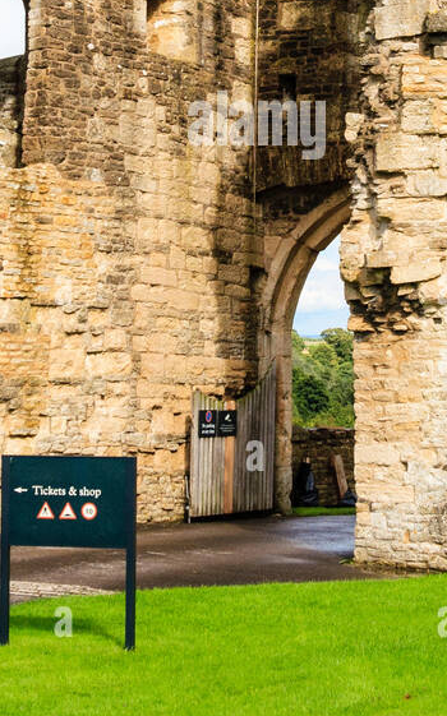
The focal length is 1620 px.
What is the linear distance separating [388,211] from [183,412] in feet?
17.5

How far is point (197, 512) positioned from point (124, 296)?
9.01 feet

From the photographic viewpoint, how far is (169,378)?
58.0ft

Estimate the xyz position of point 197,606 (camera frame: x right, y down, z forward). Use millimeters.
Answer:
(-176, 1677, 11233)

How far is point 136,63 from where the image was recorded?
55.8ft

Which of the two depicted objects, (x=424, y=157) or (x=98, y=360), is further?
(x=98, y=360)

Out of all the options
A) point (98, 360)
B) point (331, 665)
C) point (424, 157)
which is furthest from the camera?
point (98, 360)

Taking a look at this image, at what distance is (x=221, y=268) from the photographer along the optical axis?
18.5 metres

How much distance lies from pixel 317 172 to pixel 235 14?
2106 millimetres

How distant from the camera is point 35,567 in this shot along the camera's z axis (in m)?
13.9

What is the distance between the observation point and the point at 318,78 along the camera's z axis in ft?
61.1

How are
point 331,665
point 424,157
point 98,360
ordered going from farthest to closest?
point 98,360 → point 424,157 → point 331,665

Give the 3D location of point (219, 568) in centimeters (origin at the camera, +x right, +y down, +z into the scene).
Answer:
(-4, 177, 1394)

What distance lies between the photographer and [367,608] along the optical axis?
10867mm

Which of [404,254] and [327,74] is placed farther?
[327,74]

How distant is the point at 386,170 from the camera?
13254mm

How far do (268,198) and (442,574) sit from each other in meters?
7.63

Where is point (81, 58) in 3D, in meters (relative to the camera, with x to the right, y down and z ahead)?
(-1.46, -3.05, 16.33)

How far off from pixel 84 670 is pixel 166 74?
31.5ft

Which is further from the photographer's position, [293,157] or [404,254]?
[293,157]

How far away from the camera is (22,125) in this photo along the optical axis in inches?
634

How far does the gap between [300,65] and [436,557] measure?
755 cm

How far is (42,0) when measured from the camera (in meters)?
15.9
